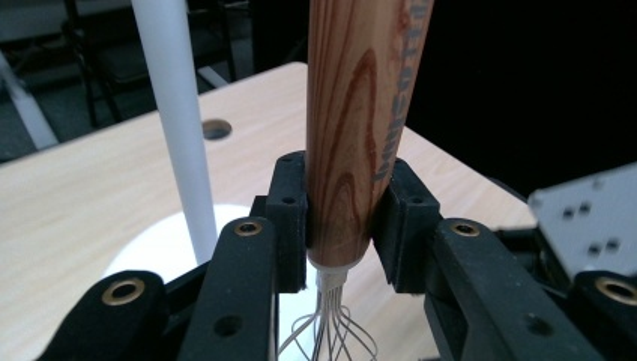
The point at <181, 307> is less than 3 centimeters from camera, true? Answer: No.
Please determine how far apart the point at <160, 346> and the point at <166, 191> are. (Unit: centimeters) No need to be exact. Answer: 36
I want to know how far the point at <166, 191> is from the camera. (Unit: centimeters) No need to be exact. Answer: 39
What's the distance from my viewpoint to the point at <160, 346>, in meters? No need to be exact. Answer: 0.06
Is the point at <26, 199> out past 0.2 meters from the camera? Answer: Yes.
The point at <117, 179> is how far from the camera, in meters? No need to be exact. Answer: 0.39
